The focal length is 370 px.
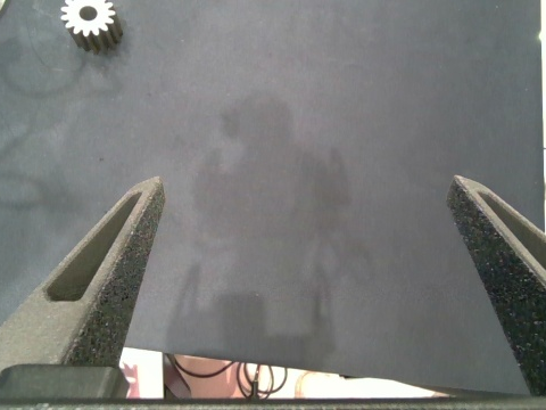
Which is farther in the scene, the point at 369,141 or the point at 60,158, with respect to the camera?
the point at 369,141

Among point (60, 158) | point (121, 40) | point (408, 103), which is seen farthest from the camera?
point (408, 103)

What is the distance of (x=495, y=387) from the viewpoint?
313 millimetres

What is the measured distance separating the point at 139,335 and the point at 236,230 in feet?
0.36

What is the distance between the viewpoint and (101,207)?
0.30 m

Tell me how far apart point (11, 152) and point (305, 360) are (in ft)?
0.96

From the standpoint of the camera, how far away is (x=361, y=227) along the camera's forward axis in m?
0.33

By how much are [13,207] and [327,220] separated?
0.837 feet

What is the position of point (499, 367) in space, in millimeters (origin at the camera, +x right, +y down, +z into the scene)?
(196, 140, 317)

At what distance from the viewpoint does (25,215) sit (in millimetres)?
290

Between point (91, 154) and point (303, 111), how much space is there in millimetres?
186

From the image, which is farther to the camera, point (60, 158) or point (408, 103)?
point (408, 103)

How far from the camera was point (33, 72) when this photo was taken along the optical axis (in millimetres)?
312

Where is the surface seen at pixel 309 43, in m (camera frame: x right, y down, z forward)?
(0.035, -0.154, 0.352)

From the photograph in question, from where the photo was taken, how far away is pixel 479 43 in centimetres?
37.8

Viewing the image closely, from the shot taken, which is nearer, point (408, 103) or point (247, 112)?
point (247, 112)

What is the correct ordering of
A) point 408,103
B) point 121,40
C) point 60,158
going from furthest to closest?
point 408,103 > point 121,40 > point 60,158

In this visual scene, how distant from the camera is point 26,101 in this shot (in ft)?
1.01

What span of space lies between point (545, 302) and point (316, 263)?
0.778 feet

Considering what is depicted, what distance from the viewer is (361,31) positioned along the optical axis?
362mm

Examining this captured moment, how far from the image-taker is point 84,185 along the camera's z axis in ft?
0.98

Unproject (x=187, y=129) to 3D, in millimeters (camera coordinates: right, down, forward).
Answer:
(-75, -66, 320)

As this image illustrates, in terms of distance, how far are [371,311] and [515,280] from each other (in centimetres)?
23.5
